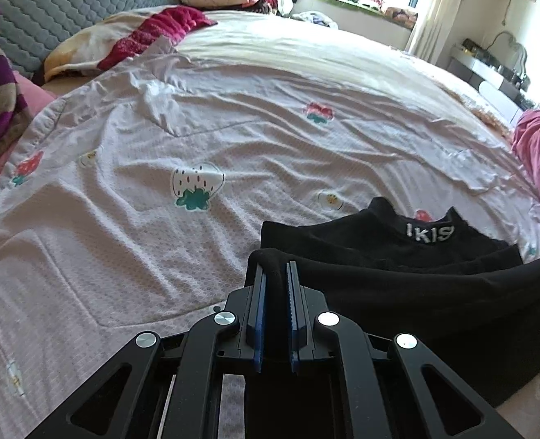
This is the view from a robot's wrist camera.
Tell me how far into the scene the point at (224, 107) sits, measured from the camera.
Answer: 0.366 m
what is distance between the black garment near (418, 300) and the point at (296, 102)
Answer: 0.373 m
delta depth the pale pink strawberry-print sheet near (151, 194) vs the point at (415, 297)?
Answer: 0.080 m
